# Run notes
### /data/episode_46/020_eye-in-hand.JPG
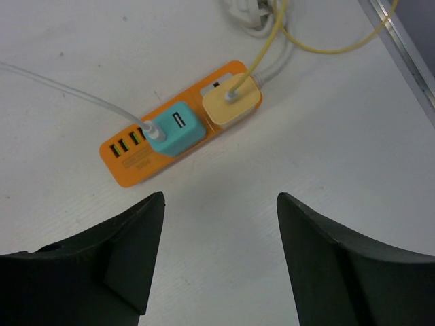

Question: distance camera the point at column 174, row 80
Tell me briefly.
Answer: About 27 cm.

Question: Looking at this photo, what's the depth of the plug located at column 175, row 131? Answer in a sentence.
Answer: The camera is 20 cm from the plug located at column 175, row 131.

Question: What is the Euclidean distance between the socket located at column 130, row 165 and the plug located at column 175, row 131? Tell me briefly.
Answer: Roughly 7 cm.

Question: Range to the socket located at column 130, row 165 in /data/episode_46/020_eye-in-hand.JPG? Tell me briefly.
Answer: About 25 cm from the camera.

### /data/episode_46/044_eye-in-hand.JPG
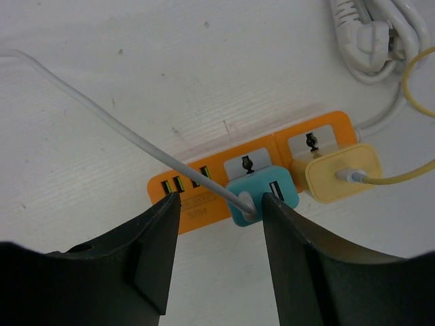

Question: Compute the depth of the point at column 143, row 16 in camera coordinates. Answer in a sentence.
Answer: The depth is 22 cm.

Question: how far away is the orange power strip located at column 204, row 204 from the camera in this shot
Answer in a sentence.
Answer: It's 20 cm away.

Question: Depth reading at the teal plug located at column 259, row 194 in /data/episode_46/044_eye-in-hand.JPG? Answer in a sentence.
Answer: The depth is 15 cm.

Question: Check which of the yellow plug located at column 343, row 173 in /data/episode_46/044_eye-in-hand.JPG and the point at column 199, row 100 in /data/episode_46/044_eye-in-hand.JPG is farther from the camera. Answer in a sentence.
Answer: The point at column 199, row 100 in /data/episode_46/044_eye-in-hand.JPG, it's more distant.

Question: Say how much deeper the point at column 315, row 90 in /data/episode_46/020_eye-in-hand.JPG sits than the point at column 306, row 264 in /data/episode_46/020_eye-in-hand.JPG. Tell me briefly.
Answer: About 17 cm further away.

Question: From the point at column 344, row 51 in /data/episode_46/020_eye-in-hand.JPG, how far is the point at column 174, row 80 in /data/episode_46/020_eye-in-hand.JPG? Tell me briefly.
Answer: Close to 18 cm.

